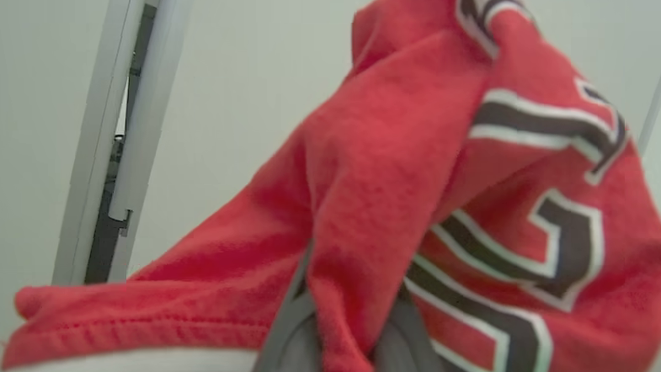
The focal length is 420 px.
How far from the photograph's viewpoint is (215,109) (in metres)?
0.507

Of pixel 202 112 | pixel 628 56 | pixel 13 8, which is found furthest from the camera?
pixel 628 56

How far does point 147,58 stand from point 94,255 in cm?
23.4

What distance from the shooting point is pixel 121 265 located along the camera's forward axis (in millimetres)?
496

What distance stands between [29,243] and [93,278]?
0.076m

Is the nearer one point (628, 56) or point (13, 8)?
point (13, 8)

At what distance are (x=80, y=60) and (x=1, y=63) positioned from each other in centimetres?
6.7

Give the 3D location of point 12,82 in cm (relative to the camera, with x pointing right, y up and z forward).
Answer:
(-30.9, 10.0, 41.5)

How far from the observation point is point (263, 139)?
1.777 feet

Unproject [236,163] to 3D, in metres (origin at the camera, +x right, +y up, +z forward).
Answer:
(-0.118, 0.027, 0.531)

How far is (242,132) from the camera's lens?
0.527 metres

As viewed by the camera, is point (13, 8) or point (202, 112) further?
point (202, 112)

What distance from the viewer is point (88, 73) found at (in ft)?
1.455

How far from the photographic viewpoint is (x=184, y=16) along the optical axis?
1.552 feet

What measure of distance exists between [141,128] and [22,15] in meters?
0.145

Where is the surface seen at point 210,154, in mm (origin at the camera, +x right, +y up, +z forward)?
(-145, 38, 516)

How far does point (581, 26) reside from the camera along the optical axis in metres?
0.767

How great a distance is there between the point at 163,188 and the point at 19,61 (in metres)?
0.183

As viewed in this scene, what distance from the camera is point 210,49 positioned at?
0.490 m

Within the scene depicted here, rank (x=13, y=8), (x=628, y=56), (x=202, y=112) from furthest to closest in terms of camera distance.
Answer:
(x=628, y=56), (x=202, y=112), (x=13, y=8)

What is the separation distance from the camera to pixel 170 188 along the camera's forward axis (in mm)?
503

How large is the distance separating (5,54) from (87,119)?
8.8 cm
